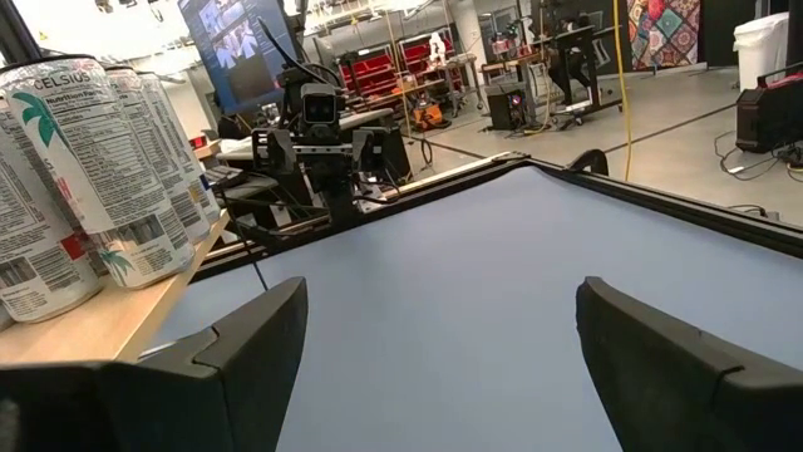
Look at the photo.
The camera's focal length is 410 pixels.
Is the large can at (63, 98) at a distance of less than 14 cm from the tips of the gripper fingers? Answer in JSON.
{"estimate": false}
